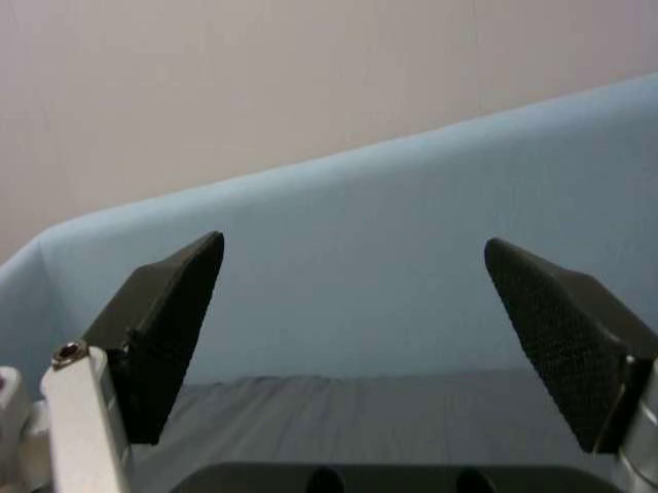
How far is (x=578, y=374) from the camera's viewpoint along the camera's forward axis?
3.44 inches
